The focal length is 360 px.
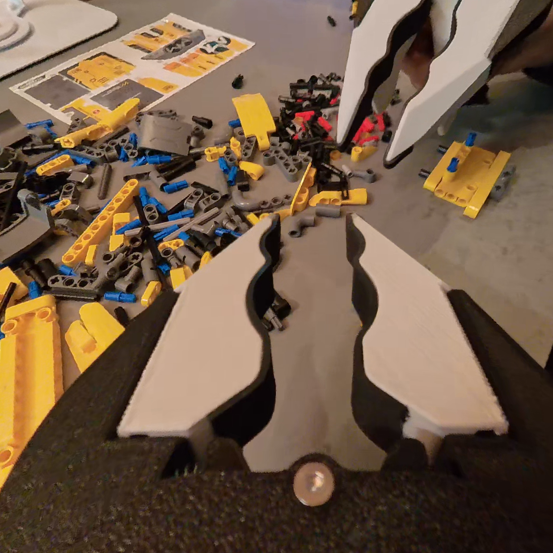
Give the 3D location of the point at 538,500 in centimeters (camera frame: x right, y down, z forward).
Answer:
(4.0, 3.3, 5.2)

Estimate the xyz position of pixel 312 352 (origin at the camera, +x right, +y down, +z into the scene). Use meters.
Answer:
(0.020, 0.038, 0.186)

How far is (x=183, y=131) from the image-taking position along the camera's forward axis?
0.888 ft

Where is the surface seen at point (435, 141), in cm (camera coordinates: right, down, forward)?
(12.5, -10.7, 26.2)

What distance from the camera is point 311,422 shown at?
0.169m

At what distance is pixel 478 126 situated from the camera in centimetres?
26.8

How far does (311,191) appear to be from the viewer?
9.70 inches

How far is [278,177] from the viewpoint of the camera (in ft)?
0.843

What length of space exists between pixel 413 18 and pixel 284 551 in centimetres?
22.3

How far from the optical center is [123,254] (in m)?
0.214

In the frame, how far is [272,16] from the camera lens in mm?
399

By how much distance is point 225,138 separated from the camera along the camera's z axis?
276 mm

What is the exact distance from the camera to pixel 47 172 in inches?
10.70
